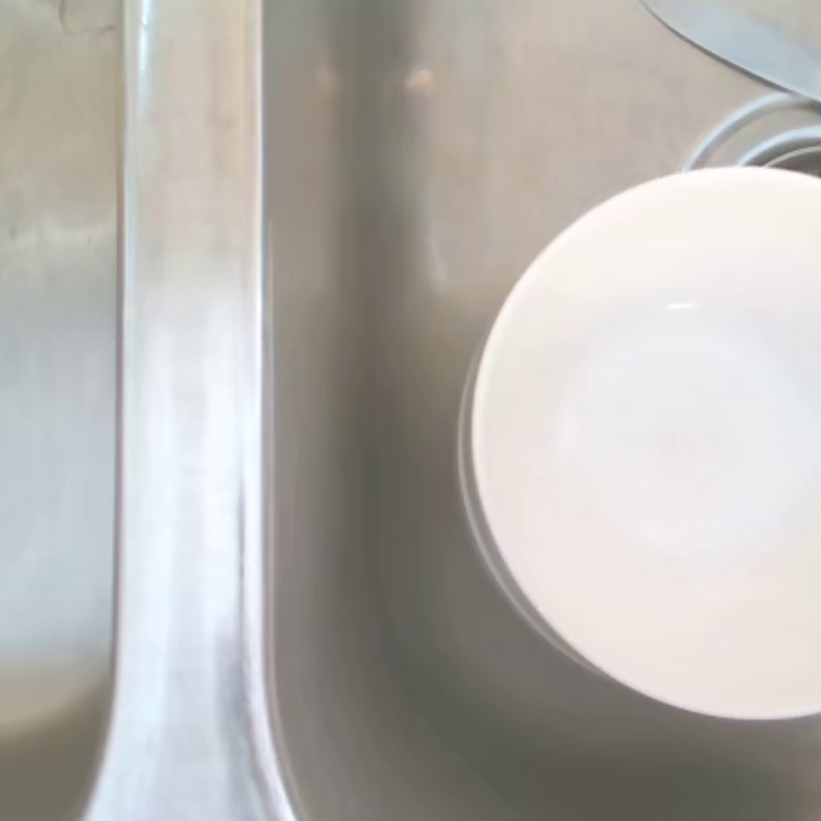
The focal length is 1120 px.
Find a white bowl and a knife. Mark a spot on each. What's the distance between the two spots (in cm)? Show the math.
White bowl: at (739, 438), depth ≈ 34.3 cm
Knife: at (814, 72), depth ≈ 42.6 cm
Difference in the image plane ≈ 14.2 cm
Depth difference = 42.6 − 34.3 = 8.3 cm
Total distance = √(difference in the image plane² + depth difference²) = √(14.2² + 8.3²) = 16.4 cm
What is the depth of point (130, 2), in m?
0.23
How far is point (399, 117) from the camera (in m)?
0.42
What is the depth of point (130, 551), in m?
0.22
